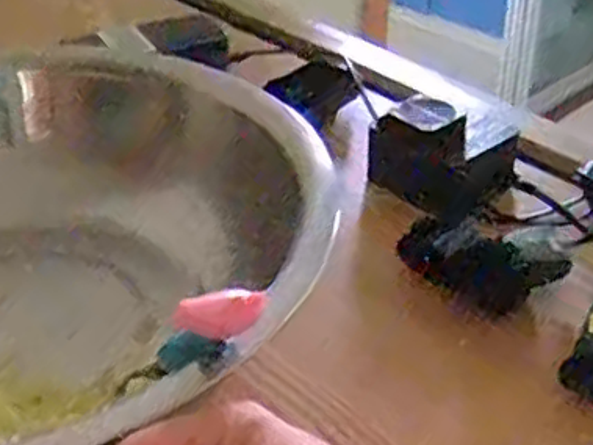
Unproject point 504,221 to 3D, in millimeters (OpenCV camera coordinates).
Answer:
(134, 0, 554)

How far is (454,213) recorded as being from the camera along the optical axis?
1.880 feet

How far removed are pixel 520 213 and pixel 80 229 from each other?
0.27m

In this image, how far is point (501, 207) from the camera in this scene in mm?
551

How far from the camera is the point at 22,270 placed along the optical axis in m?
0.52

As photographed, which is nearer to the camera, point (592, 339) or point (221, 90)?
point (592, 339)

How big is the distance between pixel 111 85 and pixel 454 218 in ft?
0.78

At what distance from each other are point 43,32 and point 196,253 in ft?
1.49

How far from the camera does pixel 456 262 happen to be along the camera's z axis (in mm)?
499

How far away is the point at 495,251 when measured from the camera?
492 millimetres

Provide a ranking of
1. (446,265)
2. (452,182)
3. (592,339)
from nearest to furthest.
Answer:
(592,339) → (446,265) → (452,182)

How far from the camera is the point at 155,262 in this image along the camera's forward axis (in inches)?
20.97

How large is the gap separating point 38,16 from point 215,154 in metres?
0.44

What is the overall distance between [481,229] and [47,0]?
0.53 metres

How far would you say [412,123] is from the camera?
557 millimetres

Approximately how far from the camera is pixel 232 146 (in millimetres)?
516

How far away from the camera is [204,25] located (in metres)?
0.71

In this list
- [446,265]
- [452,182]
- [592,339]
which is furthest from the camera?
[452,182]

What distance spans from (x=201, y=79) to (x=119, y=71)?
62mm

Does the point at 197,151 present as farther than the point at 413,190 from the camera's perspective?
No

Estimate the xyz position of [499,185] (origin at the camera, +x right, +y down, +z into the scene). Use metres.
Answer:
(0.129, -0.023, 0.548)

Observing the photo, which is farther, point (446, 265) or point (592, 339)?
point (446, 265)

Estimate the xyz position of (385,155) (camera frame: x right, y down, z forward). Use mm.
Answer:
(60, -45, 587)
